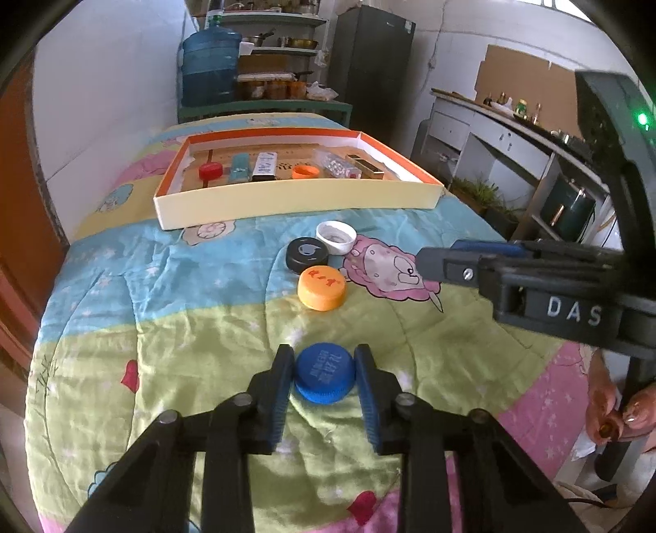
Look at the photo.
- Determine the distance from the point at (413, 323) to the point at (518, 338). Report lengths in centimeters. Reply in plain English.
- Around 9.9 centimeters, point to point.
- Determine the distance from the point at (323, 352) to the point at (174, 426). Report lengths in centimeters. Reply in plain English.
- Around 7.8 centimeters, point to point.
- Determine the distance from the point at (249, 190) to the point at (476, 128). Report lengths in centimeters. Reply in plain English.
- Around 138.3 centimeters, point to point.
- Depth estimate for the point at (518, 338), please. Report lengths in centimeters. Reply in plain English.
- 15.4 centimeters.
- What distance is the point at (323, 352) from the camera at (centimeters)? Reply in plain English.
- It's roughly 12.2 centimeters from the lens.
